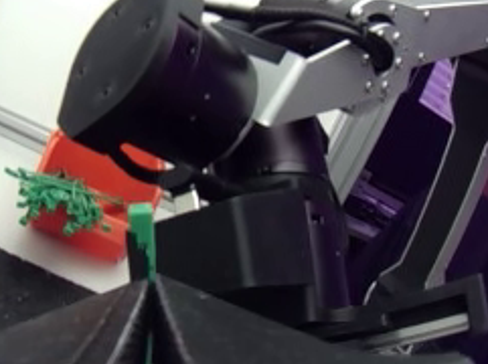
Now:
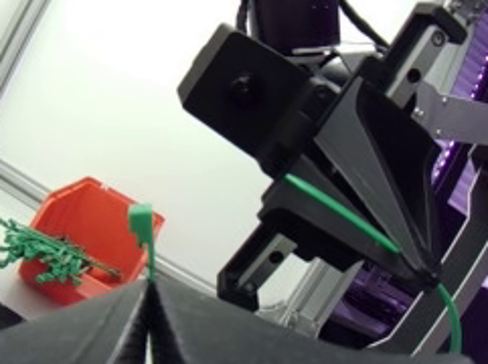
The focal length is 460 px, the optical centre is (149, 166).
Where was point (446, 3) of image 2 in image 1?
out of view
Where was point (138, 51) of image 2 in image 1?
out of view
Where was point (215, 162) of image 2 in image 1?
hidden
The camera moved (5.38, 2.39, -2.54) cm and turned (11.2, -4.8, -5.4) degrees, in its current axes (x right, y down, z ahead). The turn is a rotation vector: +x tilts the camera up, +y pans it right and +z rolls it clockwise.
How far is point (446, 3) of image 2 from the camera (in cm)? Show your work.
Match in image 1: out of view, so can't triangulate
Estimated depth ~ 67.9 cm
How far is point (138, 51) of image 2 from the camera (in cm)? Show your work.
Match in image 1: out of view, so can't triangulate
Estimated depth ~ 82.4 cm
